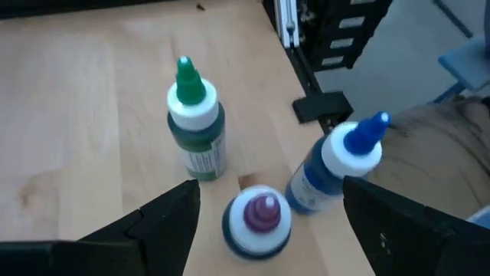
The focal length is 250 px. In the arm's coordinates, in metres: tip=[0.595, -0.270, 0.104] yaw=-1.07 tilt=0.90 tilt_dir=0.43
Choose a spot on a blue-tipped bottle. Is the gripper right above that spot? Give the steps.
Blue-tipped bottle: at (346, 152)
Going straight down, the gripper lands at: (250, 228)
Offset right in the image ≈ 0.036 m
Offset up in the image ≈ 0.014 m
Image right, in the arm's axes = (cos(yaw), sin(yaw)) = (cos(-1.07), sin(-1.07)) = (0.480, -0.877)
Image up, in the arm's axes = (-sin(yaw), cos(yaw)) = (0.877, 0.480)
Move = offset right × image right + offset up × image up = 0.036 × (0.480, -0.877) + 0.014 × (0.877, 0.480) = (0.030, -0.025) m
Goal = tip + move = (0.595, -0.270) + (0.030, -0.025) = (0.625, -0.295) m
Length of the move = √(0.030² + (-0.025)²) = 0.039 m
Lined up (within 0.02 m)? 0.039 ≥ 0.02, so no
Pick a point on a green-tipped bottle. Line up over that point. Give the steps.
Green-tipped bottle: at (196, 111)
Going straight down, the gripper lands at: (250, 228)
Offset right in the image ≈ -0.035 m
Offset up in the image ≈ 0.034 m
Image right, in the arm's axes = (cos(yaw), sin(yaw)) = (cos(-1.07), sin(-1.07)) = (0.480, -0.877)
Image up, in the arm's axes = (-sin(yaw), cos(yaw)) = (0.877, 0.480)
Move = offset right × image right + offset up × image up = -0.035 × (0.480, -0.877) + 0.034 × (0.877, 0.480) = (0.013, 0.047) m
Goal = tip + move = (0.595, -0.270) + (0.013, 0.047) = (0.608, -0.223) m
Length of the move = √(0.013² + 0.047²) = 0.049 m
Lined up before moving (within 0.02 m)? 0.049 ≥ 0.02, so no
